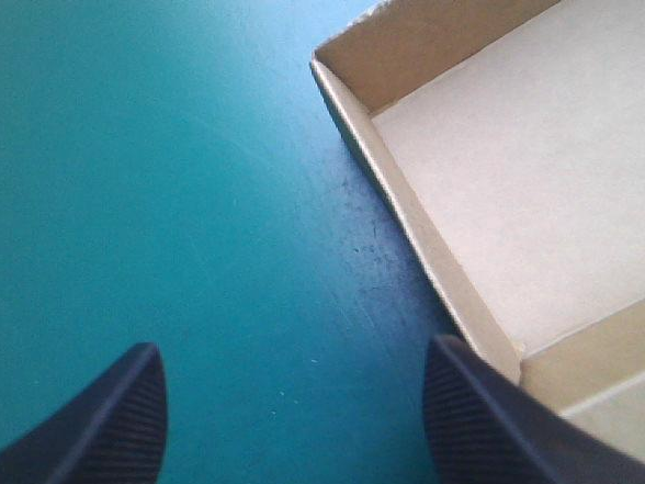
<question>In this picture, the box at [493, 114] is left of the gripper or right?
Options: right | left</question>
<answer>right</answer>
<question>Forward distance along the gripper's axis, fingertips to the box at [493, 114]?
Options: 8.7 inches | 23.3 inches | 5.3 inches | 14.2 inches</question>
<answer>8.7 inches</answer>
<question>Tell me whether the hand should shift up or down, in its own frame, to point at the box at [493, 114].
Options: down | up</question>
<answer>up</answer>
